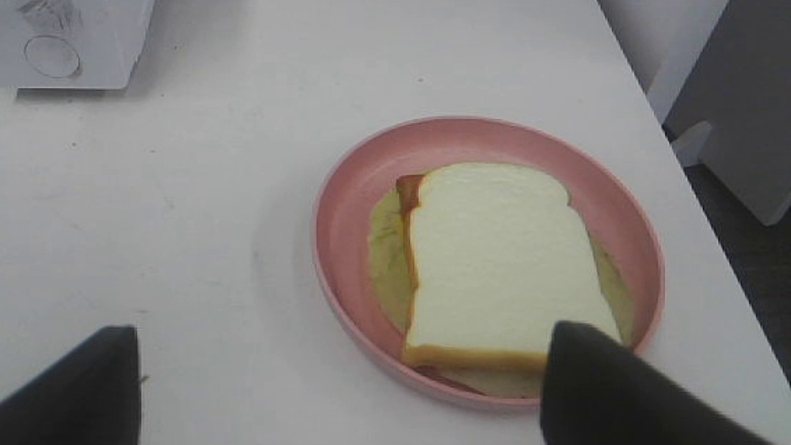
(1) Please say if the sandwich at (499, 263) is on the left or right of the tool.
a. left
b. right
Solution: b
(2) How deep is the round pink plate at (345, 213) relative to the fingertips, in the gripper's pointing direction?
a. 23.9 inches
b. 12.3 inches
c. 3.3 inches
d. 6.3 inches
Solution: b
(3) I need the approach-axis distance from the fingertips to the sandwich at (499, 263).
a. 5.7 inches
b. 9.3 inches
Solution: b
